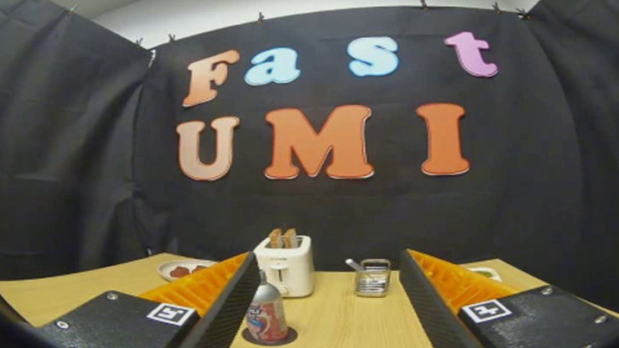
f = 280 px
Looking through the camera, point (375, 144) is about 969 mm away.
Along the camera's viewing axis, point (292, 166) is 1040 mm out.
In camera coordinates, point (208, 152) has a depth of 1133 mm.
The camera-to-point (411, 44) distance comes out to 958 mm.
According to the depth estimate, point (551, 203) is 788 mm from the camera.
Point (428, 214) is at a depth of 915 mm.
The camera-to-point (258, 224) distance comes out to 1065 mm.
